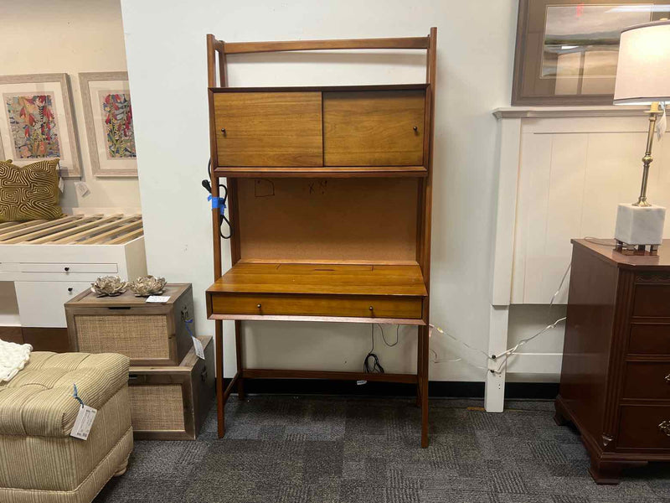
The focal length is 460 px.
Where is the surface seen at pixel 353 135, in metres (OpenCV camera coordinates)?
(0.07, -0.45, 1.77)

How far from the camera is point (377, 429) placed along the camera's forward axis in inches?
82.5

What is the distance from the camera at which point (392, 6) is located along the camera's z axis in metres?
1.95

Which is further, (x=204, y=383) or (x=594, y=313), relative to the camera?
(x=204, y=383)

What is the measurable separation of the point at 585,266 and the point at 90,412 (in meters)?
1.93

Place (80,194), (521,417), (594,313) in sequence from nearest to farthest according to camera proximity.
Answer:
1. (594,313)
2. (521,417)
3. (80,194)

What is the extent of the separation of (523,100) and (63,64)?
290 centimetres

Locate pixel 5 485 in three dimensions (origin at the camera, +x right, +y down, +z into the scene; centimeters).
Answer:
(-108, 77, 151)

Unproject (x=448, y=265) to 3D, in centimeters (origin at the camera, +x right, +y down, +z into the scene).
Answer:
(54, 7, 218)

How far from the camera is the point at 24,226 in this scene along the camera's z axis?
2781mm

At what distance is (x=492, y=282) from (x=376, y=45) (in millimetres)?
1164

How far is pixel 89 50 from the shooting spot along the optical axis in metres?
3.02

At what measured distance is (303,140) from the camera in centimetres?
179

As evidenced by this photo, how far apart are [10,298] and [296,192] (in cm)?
207

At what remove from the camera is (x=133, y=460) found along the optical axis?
6.25 ft

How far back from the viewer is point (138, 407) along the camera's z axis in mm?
2010

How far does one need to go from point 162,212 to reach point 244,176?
621 mm

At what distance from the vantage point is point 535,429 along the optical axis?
2.08 meters

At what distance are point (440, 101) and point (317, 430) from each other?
157 centimetres

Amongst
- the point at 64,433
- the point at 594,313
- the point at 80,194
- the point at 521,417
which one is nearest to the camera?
the point at 64,433

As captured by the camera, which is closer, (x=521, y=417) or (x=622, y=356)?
(x=622, y=356)

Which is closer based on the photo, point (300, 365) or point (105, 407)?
point (105, 407)

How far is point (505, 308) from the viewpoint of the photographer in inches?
83.9
